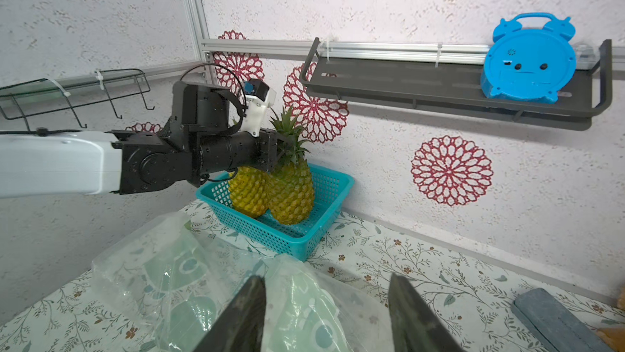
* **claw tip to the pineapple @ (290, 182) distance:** 44.9 cm
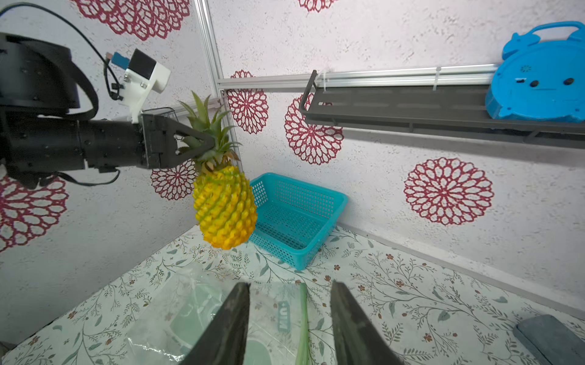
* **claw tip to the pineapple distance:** 28.8 cm
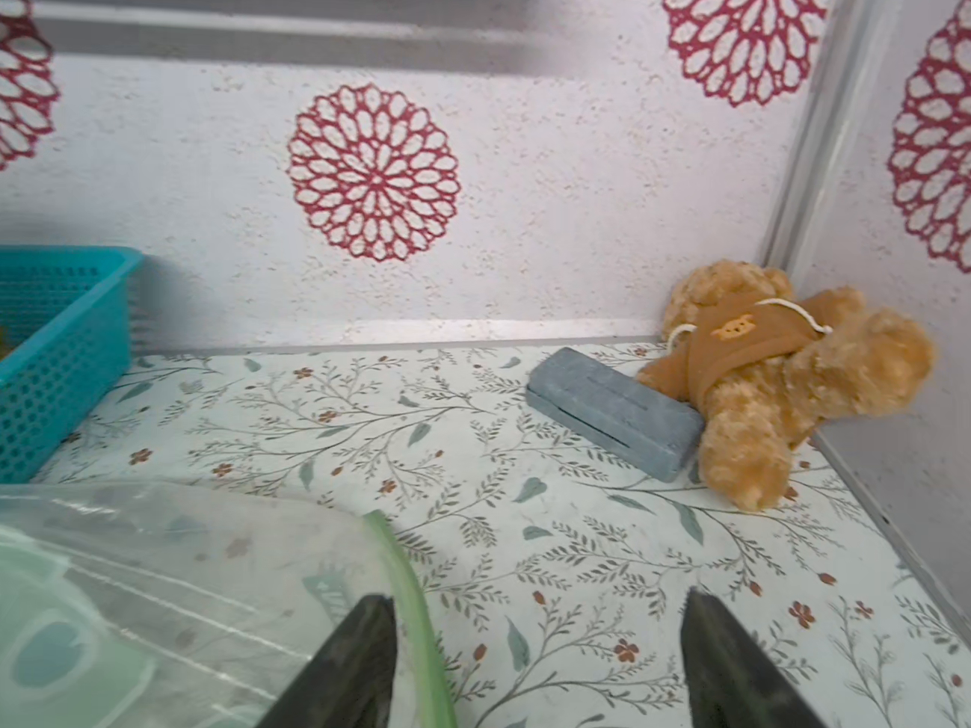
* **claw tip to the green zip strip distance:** 20.4 cm
